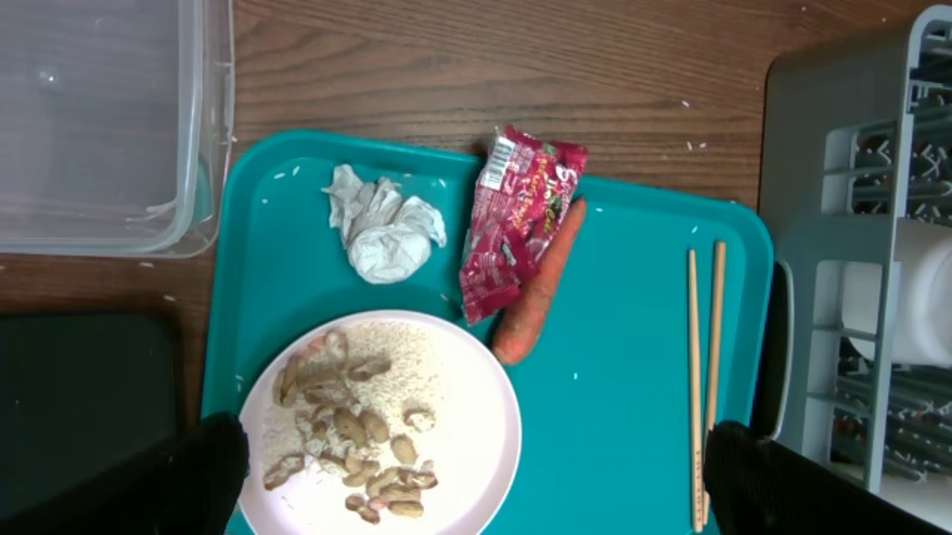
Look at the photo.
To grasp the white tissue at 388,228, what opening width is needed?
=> 7.1 centimetres.
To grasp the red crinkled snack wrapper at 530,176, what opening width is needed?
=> 5.7 centimetres.
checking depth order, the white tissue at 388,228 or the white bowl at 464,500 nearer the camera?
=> The white tissue.
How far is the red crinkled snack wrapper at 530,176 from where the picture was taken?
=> 31.7 centimetres.
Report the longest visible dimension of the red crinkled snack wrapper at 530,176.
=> 12.8 centimetres.
